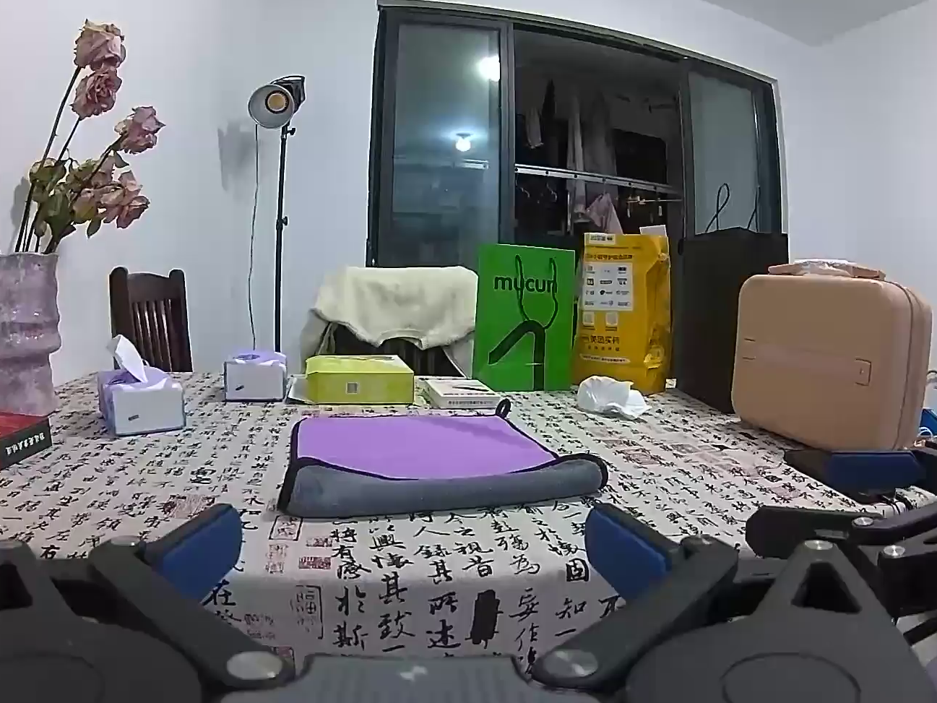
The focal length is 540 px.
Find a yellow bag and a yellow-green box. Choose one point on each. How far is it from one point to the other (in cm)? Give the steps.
Yellow bag: at (623, 313), depth ~ 95.9 cm
Yellow-green box: at (360, 380), depth ~ 82.9 cm
Difference in the image plane ~ 49.0 cm
Depth difference = 95.9 - 82.9 = 13.0 cm
Distance = sqrt(difference in the image plane**2 + depth difference**2) = sqrt(49.0**2 + 13.0**2) = 50.7 cm
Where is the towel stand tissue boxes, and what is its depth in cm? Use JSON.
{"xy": [139, 395], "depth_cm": 60.1}
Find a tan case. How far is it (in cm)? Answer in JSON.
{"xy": [834, 360], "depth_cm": 52.8}
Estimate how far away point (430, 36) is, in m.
2.264
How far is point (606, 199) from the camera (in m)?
3.040
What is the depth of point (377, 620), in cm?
33.2
